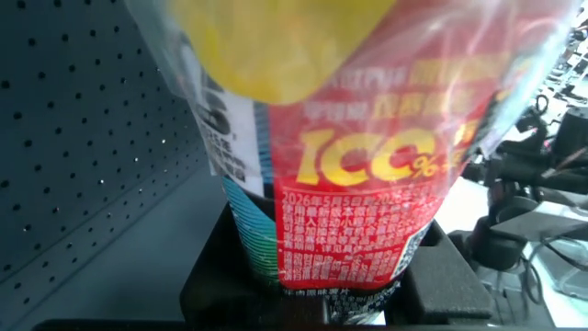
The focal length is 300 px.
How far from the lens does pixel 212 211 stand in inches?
16.47
